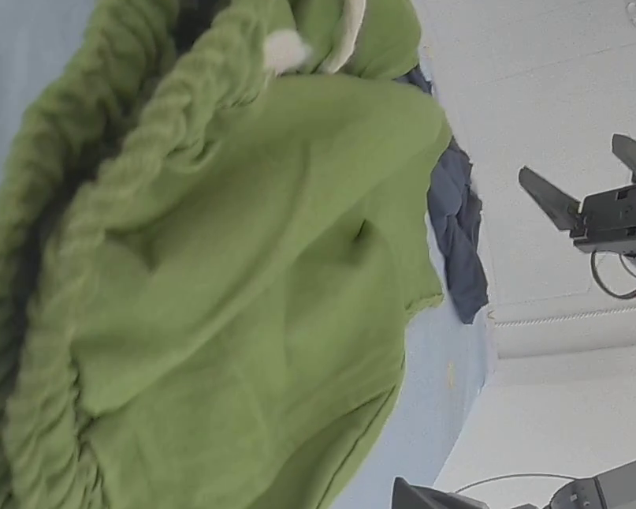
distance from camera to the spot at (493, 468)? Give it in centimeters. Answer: Roughly 58.4 centimeters
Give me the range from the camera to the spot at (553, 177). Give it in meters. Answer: Roughly 0.863 meters
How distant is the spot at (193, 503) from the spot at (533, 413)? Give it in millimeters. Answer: Roughly 816 millimeters
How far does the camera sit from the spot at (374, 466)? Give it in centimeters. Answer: Roughly 25.6 centimeters
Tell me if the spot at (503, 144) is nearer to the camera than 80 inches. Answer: Yes
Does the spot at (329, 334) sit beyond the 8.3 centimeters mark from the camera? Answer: Yes
